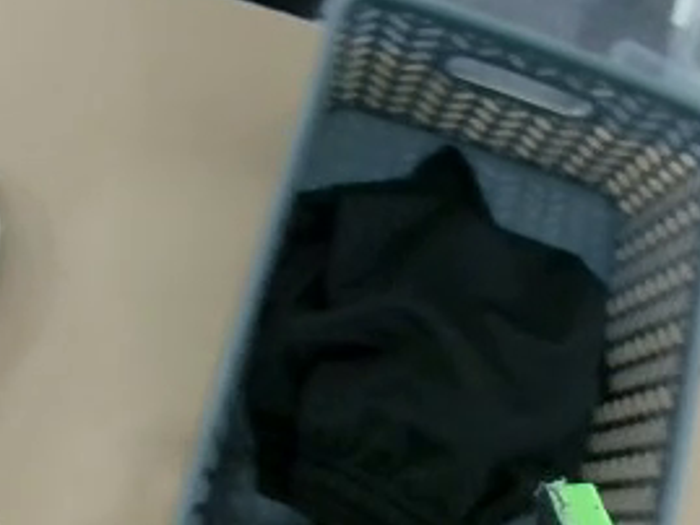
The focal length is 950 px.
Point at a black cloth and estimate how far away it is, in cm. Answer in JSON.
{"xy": [425, 362], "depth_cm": 40.4}
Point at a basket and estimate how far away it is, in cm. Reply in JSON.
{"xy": [599, 167], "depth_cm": 55.7}
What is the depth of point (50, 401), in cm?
51.4
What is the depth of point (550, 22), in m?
1.64
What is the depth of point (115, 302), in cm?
53.3
